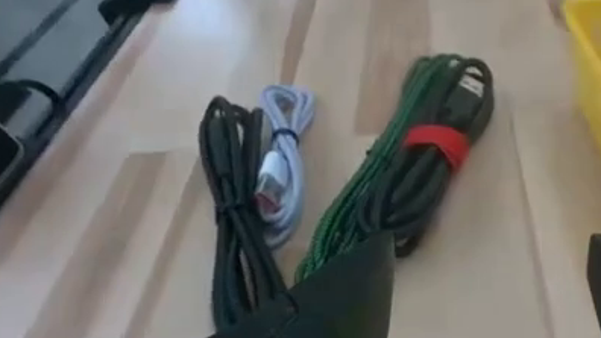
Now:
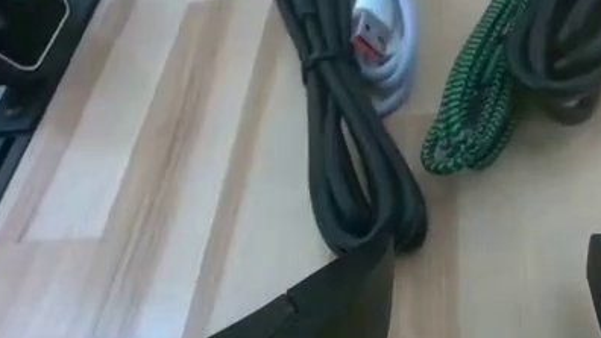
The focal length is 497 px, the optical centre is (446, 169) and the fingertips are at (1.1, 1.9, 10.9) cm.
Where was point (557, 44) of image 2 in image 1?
[390, 205]
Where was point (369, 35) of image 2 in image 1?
[268, 192]
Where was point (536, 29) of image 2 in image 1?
[377, 195]
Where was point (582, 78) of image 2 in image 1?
[403, 228]
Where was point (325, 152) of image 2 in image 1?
[224, 275]
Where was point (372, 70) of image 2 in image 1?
[268, 216]
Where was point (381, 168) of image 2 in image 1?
[265, 284]
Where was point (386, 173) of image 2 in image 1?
[266, 289]
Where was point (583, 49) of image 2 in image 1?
[405, 209]
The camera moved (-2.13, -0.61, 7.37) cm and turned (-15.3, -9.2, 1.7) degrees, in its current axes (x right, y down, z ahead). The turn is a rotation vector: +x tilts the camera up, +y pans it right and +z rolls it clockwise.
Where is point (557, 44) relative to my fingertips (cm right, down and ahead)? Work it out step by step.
Match in image 1: (390, 205)
Lens distortion: small
Without the rotation = (390, 205) rotated by (15.3, 9.2, -1.7) degrees = (469, 71)
Parallax in x = 469 − 557 = -88 px
Pixels from centre = 469 − 446 = 23 px
Depth = (focal length × move right − pixels from centre × move ahead) / parallax = (497 × (-2.13) − 23 × 7.37) / (-88) = (-1058.61 − 169.51) / (-88) = -1228.12 / (-88) = 14.0 cm
Right of the camera = (x − centre x) × depth / focal length = (557 − 446) × 14.0 / 497 = 3.1 cm
Down from the camera = (y − centre y) × depth / focal length = (44 − 169) × 14.0 / 497 = -3.5 cm
Offset = (right, down, depth) − fingertips = (3.1, -3.5, 14.0) − (1.1, 1.9, 10.9) = (2.0, -5.4, 3.1) cm
If I closed now, would that point be between the fingertips? no
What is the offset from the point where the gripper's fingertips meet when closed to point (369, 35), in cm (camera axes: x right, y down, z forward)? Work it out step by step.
Match in image 1: (268, 192)
Lens distortion: small
Without the rotation = (268, 192) rotated by (15.3, 9.2, -1.7) degrees = (350, 63)
Parallax in y = 63 − 35 = 28 px
Pixels from centre = 63 − 169 = -106 px
Depth = (focal length × move down − pixels from centre × move ahead) / parallax = (497 × (-0.61) − (-106) × 7.37) / 28 = (-303.17 − (-781.22)) / 28 = 478.05 / 28 = 17.1 cm
Right of the camera = (x − centre x) × depth / focal length = (369 − 446) × 17.1 / 497 = -2.6 cm
Down from the camera = (y − centre y) × depth / focal length = (35 − 169) × 17.1 / 497 = -4.6 cm
Offset = (right, down, depth) − fingertips = (-2.6, -4.6, 17.1) − (1.1, 1.9, 10.9) = (-3.7, -6.5, 6.2) cm
If I closed now, would that point be between the fingertips? no
